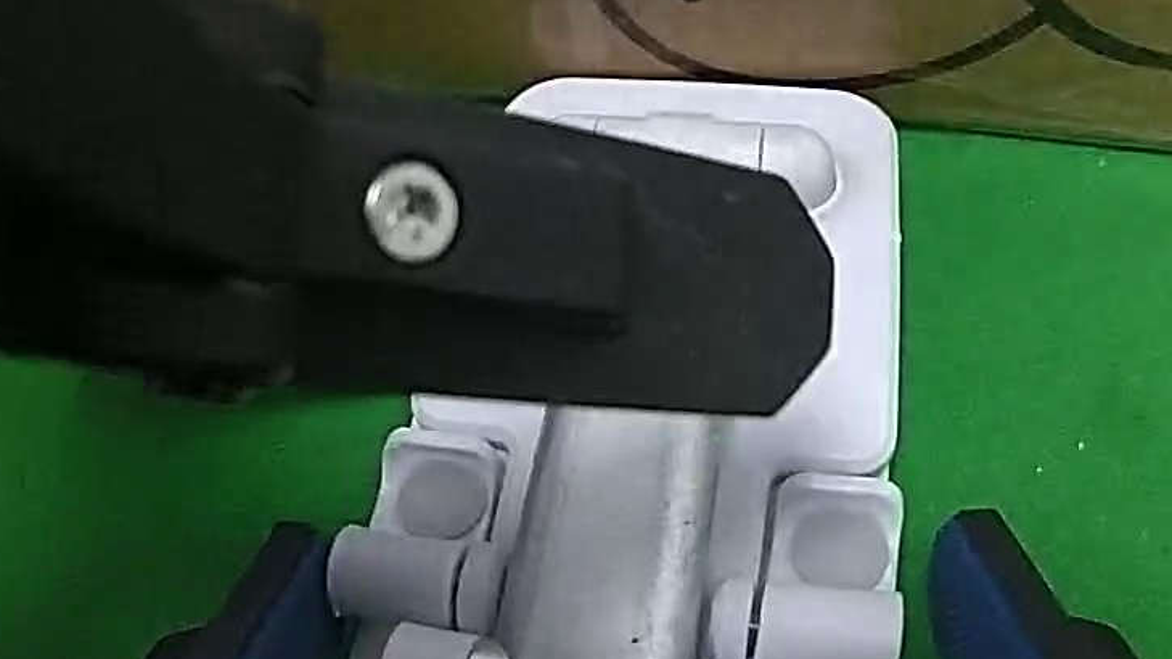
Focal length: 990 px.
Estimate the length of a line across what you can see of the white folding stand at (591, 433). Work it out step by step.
Physical size: about 5.9 cm
Endpoints: (411, 424), (891, 450)
Apparent size = sqrt((891 - 411)^2 + (450 - 424)^2) = 481 px
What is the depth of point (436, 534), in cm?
11.0
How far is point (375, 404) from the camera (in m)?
0.137
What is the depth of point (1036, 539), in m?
0.115
